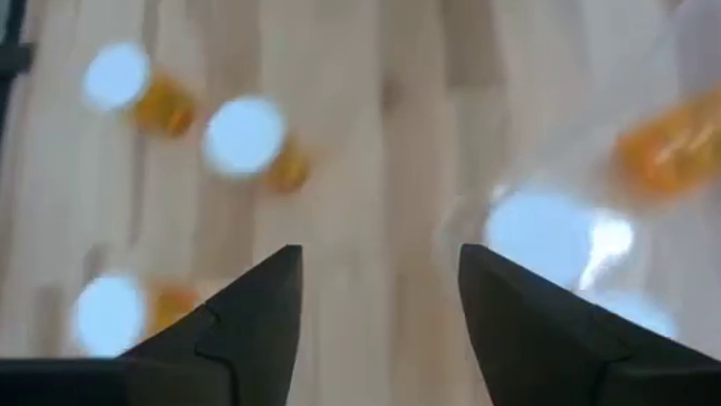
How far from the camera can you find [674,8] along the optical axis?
0.29 metres

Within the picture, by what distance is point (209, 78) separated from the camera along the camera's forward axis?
1.149ft

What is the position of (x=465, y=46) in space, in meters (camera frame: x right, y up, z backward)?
(0.068, 0.103, -0.311)

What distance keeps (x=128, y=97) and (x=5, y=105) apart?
19.8 centimetres

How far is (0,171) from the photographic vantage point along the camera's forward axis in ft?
1.24

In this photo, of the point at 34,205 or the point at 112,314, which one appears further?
the point at 34,205

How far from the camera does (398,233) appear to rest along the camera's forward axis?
0.30 m

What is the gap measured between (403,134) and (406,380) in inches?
5.86

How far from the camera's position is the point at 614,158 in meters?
0.28

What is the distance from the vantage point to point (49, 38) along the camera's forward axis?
395 mm

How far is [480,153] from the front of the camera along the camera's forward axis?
0.971 ft

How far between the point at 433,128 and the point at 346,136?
57 mm

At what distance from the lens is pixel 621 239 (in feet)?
0.89

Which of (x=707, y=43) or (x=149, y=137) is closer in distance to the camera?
(x=707, y=43)

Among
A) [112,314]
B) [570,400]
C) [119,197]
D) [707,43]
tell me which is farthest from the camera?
[119,197]

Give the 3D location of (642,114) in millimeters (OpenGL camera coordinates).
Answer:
(162, 52, -280)

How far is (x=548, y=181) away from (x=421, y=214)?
76 millimetres

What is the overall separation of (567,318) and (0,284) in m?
0.42

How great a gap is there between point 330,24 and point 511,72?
0.13 m

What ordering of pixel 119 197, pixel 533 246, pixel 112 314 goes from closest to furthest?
pixel 533 246
pixel 112 314
pixel 119 197

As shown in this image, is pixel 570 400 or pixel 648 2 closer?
pixel 570 400

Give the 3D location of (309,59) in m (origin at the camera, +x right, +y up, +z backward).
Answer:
(-0.036, 0.102, -0.335)

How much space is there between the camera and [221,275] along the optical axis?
31.8cm
